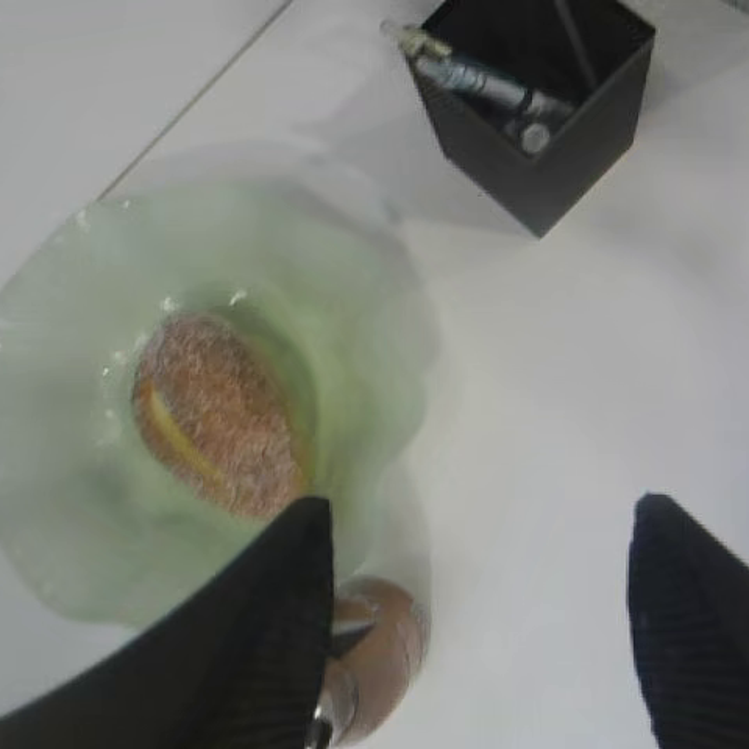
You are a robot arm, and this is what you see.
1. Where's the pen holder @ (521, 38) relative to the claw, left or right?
right
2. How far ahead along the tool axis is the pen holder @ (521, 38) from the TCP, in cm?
roughly 28.6 centimetres
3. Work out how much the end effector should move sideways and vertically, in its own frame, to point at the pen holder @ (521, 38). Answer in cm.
2.2 centimetres right; 7.9 centimetres up
